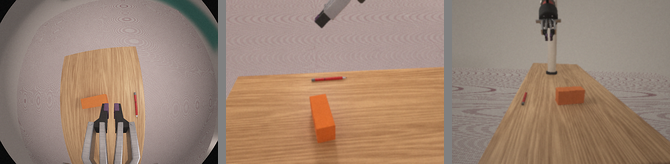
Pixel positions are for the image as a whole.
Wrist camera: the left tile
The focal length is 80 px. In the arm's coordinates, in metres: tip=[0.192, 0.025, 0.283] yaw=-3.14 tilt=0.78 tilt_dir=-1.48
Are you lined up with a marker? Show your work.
Marker: at (135, 104)
Spot straight below the gripper: (115, 101)
Error right in the image ≈ 0.103 m
Error up in the image ≈ -0.016 m
Image right, in the arm's axes = (cos(yaw), sin(yaw)) = (cos(-3.14), sin(-3.14)) = (-1.000, -0.002)
Image up, in the arm's axes = (-sin(yaw), cos(yaw)) = (0.002, -1.000)
Move = error right × image right + error up × image up = 0.103 × (-1.000, -0.002) + (-0.016) × (0.002, -1.000) = (-0.103, 0.016) m
New position = tip + move = (0.192, 0.025) + (-0.103, 0.016) = (0.089, 0.041) m
Length of the move = √((-0.103)² + 0.016²) = 0.104 m
Lined up (within 0.02 m)? 0.104 ≥ 0.02, so no
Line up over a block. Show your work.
Block: at (94, 101)
Spot straight below the gripper: (115, 101)
Error right in the image ≈ -0.093 m
Error up in the image ≈ 0.000 m
Image right, in the arm's axes = (cos(yaw), sin(yaw)) = (cos(-3.14), sin(-3.14)) = (-1.000, -0.002)
Image up, in the arm's axes = (-sin(yaw), cos(yaw)) = (0.002, -1.000)
Move = error right × image right + error up × image up = -0.093 × (-1.000, -0.002) + 0.000 × (0.002, -1.000) = (0.093, 0.000) m
New position = tip + move = (0.192, 0.025) + (0.093, 0.000) = (0.285, 0.025) m
Length of the move = √(0.093² + 0.000²) = 0.093 m
Lined up before the move (within 0.02 m)? 0.093 ≥ 0.02, so no
